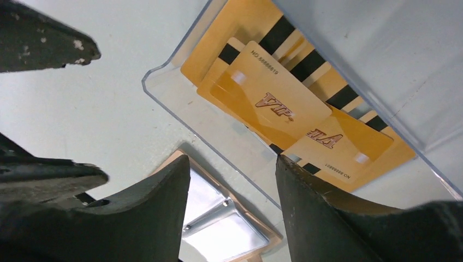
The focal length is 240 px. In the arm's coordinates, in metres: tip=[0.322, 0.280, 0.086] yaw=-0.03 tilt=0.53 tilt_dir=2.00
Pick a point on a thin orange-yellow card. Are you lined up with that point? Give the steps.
Thin orange-yellow card: at (257, 89)
Where the gripper would land: (249, 126)
Error right in the picture ≈ 0.006 m
Error up in the picture ≈ 0.032 m
Picture right, in the arm's axes = (cos(yaw), sin(yaw)) = (cos(-0.03), sin(-0.03)) = (1.000, -0.030)
Picture up, in the arm's axes = (-sin(yaw), cos(yaw)) = (0.030, 1.000)
Move = error right × picture right + error up × picture up = 0.006 × (1.000, -0.030) + 0.032 × (0.030, 1.000) = (0.007, 0.032) m
Target = tip + move = (0.322, 0.280) + (0.007, 0.032) = (0.329, 0.312) m
Distance to move = √(0.007² + 0.032²) = 0.033 m
Lined up (within 0.02 m)? 0.033 ≥ 0.02, so no
